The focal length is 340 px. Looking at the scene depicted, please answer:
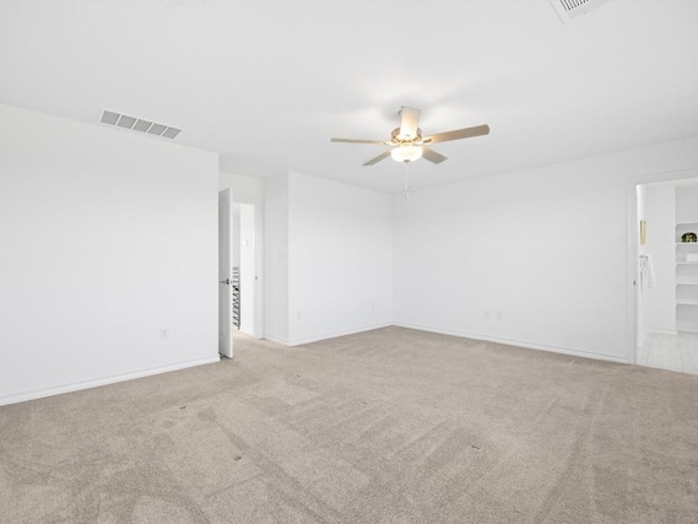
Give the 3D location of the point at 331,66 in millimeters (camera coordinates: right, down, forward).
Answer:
(-115, -1334, 2339)

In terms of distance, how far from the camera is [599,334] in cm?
427

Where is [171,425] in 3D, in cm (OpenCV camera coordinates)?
(-132, 121, 257)

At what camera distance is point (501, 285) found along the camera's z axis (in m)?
5.19

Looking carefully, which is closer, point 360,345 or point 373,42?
point 373,42

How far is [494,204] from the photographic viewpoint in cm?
525

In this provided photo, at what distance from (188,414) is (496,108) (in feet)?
11.8

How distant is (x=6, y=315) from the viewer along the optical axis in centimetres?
296

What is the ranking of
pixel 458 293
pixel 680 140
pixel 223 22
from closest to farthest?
pixel 223 22 → pixel 680 140 → pixel 458 293

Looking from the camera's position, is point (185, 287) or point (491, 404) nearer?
point (491, 404)

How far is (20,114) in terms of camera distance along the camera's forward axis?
3051mm

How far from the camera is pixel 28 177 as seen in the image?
10.1 ft

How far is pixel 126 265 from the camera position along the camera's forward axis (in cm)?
358

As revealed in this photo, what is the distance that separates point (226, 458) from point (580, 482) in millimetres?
2054

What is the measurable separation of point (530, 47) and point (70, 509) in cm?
359

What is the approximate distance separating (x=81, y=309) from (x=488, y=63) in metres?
4.05

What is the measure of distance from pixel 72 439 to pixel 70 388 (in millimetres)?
1113

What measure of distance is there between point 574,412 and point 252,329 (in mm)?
4516

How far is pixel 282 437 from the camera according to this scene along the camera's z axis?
2372mm

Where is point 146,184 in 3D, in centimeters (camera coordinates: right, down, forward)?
(-216, -83, 371)

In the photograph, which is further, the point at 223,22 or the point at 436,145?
the point at 436,145

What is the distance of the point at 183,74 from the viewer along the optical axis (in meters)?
2.48

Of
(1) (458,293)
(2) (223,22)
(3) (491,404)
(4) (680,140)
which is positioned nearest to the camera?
(2) (223,22)
